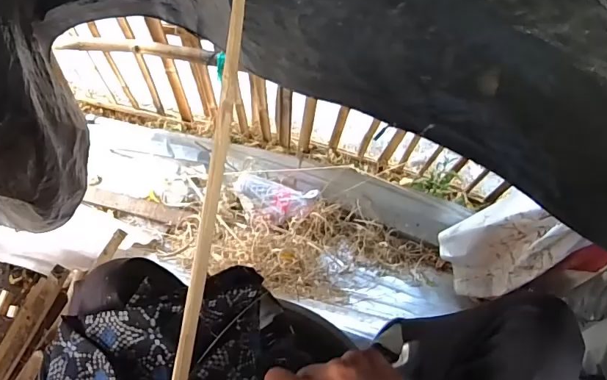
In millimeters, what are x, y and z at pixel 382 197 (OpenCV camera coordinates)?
(238, 19, 1325)

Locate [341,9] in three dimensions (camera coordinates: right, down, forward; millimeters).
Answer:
(79, -288, 699)

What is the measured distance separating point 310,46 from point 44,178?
0.595 m

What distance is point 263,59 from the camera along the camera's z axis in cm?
85.9

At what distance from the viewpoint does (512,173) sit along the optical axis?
2.783 ft

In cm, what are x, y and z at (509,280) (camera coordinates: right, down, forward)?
(57.2, 22.1, 110.3)

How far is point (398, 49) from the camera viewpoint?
73.6 centimetres

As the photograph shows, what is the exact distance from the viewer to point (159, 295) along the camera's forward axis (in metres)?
0.357

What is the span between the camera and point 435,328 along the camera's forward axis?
0.546 m

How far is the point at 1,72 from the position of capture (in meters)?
0.554

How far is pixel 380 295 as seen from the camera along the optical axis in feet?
4.024

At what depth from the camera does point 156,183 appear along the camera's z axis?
4.425 ft

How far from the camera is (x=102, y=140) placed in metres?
1.416
